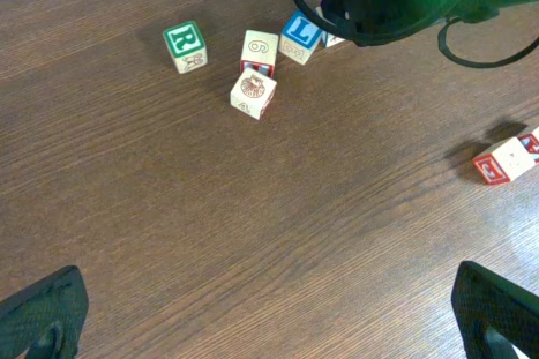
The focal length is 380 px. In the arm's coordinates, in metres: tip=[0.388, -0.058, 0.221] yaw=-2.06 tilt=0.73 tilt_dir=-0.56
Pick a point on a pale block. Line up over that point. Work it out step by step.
Pale block: at (252, 94)
Spot straight below the gripper: (252, 264)
Offset right in the picture ≈ -0.004 m
Offset up in the picture ≈ 0.140 m
Picture right, in the arm's axes = (cos(yaw), sin(yaw)) = (cos(-2.06), sin(-2.06)) = (-0.470, -0.883)
Picture up, in the arm's axes = (-sin(yaw), cos(yaw)) = (0.883, -0.470)
Move = offset right × picture right + offset up × picture up = -0.004 × (-0.470, -0.883) + 0.140 × (0.883, -0.470) = (0.126, -0.062) m
New position = tip + move = (0.388, -0.058) + (0.126, -0.062) = (0.514, -0.120) m
Distance to move = √(0.126² + (-0.062)²) = 0.140 m
Lined up before the move (within 0.02 m)? 0.140 ≥ 0.02, so no
